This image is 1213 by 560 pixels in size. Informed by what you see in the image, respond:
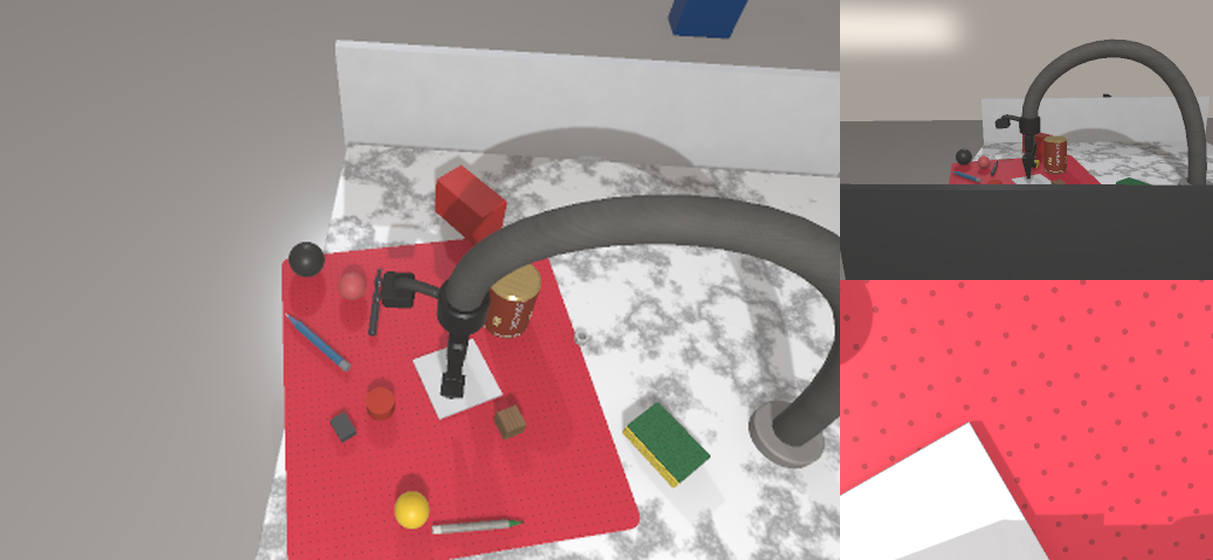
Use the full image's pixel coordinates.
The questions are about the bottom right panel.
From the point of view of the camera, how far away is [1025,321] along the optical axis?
16.0 centimetres

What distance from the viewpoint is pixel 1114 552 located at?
173 millimetres

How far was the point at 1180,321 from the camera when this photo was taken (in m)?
0.166

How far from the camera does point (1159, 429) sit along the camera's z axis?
170mm

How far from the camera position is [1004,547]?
16.4 cm
